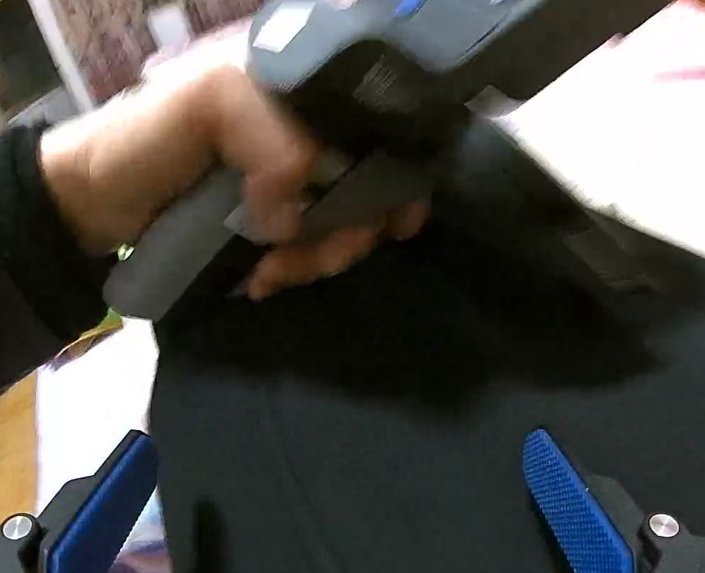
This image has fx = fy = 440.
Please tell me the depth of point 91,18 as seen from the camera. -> Approximately 284.2 centimeters.
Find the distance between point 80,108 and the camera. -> Approximately 319.9 centimeters.
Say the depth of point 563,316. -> Approximately 15.5 centimeters.
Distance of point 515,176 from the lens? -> Approximately 10.6 centimeters.
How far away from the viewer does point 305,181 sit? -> Approximately 12.3 centimeters.
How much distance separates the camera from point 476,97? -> Approximately 8.6 centimeters.
